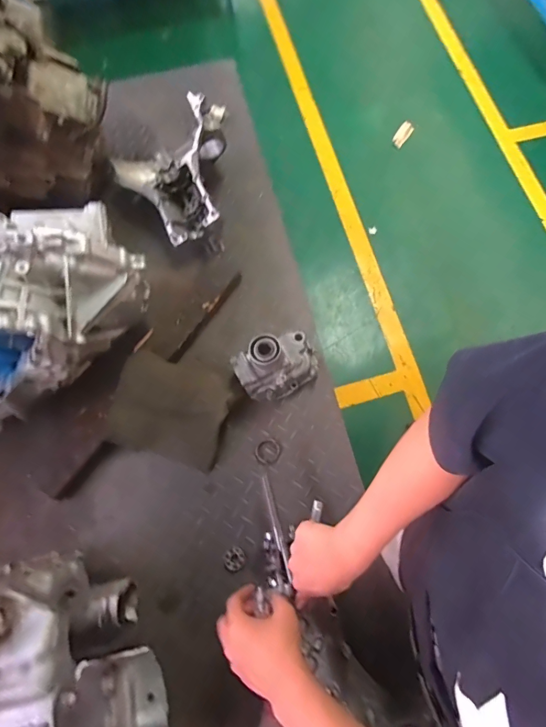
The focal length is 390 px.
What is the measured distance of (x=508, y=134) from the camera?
182.0cm

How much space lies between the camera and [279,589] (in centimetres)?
61.3

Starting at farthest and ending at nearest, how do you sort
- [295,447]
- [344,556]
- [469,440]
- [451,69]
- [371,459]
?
[451,69] → [371,459] → [295,447] → [344,556] → [469,440]

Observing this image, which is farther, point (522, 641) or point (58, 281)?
point (58, 281)

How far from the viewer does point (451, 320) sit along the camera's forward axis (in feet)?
5.392

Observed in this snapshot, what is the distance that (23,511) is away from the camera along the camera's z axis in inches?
33.07

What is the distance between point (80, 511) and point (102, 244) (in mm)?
522

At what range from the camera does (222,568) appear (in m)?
0.772

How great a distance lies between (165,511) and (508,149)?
2140mm

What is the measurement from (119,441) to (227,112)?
0.933 metres

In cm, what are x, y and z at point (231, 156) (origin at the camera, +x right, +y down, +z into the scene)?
(-10.9, -55.8, 105.7)

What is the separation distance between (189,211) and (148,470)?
61.9cm

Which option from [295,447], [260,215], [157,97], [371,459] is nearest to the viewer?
[295,447]

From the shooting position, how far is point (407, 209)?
70.12 inches

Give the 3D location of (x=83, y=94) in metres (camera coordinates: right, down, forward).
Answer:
(-0.411, -0.590, 0.881)

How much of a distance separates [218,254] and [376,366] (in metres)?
0.861

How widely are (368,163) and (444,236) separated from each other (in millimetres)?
504

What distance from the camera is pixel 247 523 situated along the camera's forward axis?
810mm

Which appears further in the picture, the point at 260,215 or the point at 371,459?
the point at 371,459

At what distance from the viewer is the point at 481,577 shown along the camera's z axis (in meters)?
0.354

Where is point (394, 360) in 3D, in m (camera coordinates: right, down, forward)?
(0.493, -0.013, 1.546)

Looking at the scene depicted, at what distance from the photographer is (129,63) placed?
2.186m

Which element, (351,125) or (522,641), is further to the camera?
(351,125)
